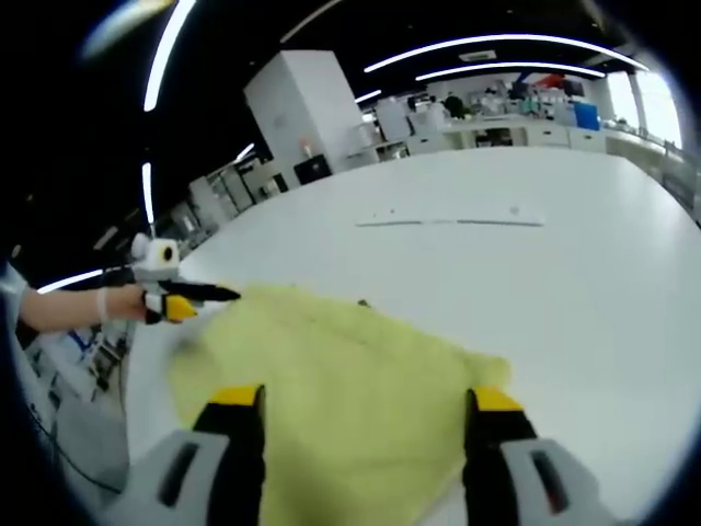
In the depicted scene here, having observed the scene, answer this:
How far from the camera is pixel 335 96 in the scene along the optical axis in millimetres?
2285

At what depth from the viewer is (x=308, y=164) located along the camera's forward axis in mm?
2345

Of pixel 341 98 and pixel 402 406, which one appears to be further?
pixel 341 98

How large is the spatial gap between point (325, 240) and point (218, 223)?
6.01 meters

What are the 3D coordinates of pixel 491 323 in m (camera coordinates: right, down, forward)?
(0.098, 0.032, 0.153)

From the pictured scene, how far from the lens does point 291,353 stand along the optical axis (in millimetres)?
199

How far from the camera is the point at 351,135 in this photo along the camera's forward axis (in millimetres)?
2242

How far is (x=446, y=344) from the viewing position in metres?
0.15

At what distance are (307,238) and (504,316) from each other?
38.6cm

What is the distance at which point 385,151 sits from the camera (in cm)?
277.0

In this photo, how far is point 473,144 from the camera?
3.38 meters

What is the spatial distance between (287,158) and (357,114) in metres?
1.15

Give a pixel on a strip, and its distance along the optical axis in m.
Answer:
(449, 221), 0.298 m

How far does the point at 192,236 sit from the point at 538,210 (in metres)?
6.02

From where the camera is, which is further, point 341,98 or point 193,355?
point 341,98

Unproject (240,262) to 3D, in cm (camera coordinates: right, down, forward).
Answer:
(-29.9, -4.7, 51.3)

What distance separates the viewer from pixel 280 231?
0.57 m

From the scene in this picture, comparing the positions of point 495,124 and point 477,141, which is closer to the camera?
point 495,124
